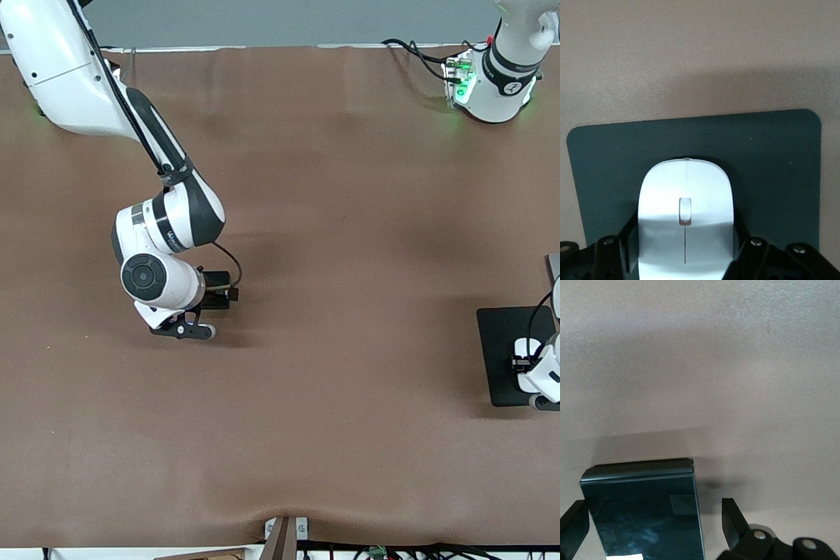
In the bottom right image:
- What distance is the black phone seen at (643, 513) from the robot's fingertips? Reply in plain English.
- The gap from the gripper tips to the black phone seen at (643, 513) is around 2.5 cm.
